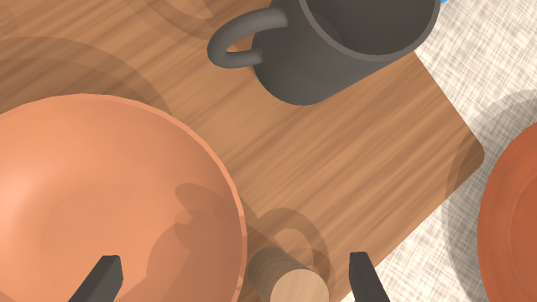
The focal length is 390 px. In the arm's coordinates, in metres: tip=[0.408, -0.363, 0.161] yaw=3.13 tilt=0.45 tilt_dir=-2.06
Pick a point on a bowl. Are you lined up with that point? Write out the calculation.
Bowl: at (115, 203)
Going straight down, the gripper lands at: (205, 219)
Offset right in the image ≈ -0.055 m
Offset up in the image ≈ 0.010 m
Image right, in the arm's axes = (cos(yaw), sin(yaw)) = (cos(3.13), sin(3.13)) = (-1.000, 0.012)
Image up, in the arm's axes = (-sin(yaw), cos(yaw)) = (-0.012, -1.000)
Move = offset right * image right + offset up * image up = -0.055 * (-1.000, 0.012) + 0.010 * (-0.012, -1.000) = (0.055, -0.011) m
New position = tip + move = (0.408, -0.363) + (0.055, -0.011) = (0.463, -0.374) m
Distance to move = sqrt(0.055^2 + (-0.011)^2) = 0.056 m
Lined up (within 0.02 m)? 0.056 >= 0.02, so no
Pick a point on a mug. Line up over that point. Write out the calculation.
Mug: at (311, 54)
Going straight down, the gripper lands at: (205, 219)
Offset right in the image ≈ 0.046 m
Offset up in the image ≈ 0.085 m
Image right, in the arm's axes = (cos(yaw), sin(yaw)) = (cos(3.13), sin(3.13)) = (-1.000, 0.012)
Image up, in the arm's axes = (-sin(yaw), cos(yaw)) = (-0.012, -1.000)
Move = offset right * image right + offset up * image up = 0.046 * (-1.000, 0.012) + 0.085 * (-0.012, -1.000) = (-0.047, -0.084) m
New position = tip + move = (0.408, -0.363) + (-0.047, -0.084) = (0.361, -0.447) m
Distance to move = sqrt((-0.047)^2 + (-0.084)^2) = 0.096 m
Lined up before the move (within 0.02 m)? 0.096 >= 0.02, so no
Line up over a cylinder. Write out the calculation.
Cylinder: at (284, 278)
Going straight down, the gripper lands at: (205, 219)
Offset right in the image ≈ 0.036 m
Offset up in the image ≈ -0.026 m
Image right, in the arm's axes = (cos(yaw), sin(yaw)) = (cos(3.13), sin(3.13)) = (-1.000, 0.012)
Image up, in the arm's axes = (-sin(yaw), cos(yaw)) = (-0.012, -1.000)
Move = offset right * image right + offset up * image up = 0.036 * (-1.000, 0.012) + (-0.026) * (-0.012, -1.000) = (-0.036, 0.026) m
New position = tip + move = (0.408, -0.363) + (-0.036, 0.026) = (0.372, -0.337) m
Distance to move = sqrt((-0.036)^2 + 0.026^2) = 0.044 m
Lined up before the move (within 0.02 m)? 0.044 >= 0.02, so no
